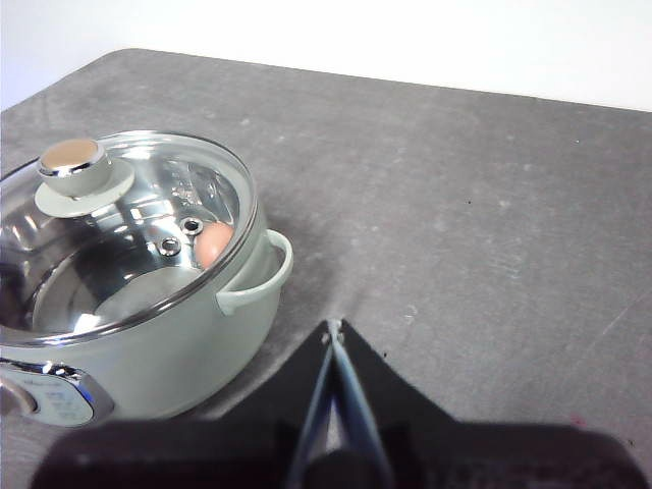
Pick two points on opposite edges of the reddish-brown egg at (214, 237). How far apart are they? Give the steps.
True span ≈ 4.5 cm
Edges: (196, 260), (226, 224)
Apparent span = √((226 - 196)² + (260 - 224)²) = 47 px
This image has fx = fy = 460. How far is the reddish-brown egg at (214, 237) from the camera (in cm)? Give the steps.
Distance = focal length · true span / apparent span = 460 · 4.5 / 47 = 44.0 cm
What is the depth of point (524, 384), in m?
0.383
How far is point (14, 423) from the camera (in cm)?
38.4
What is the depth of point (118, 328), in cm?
28.1
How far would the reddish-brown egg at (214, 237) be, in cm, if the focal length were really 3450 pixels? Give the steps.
Distance = focal length · true span / apparent span = 3450 · 4.5 / 47 = 330.3 cm
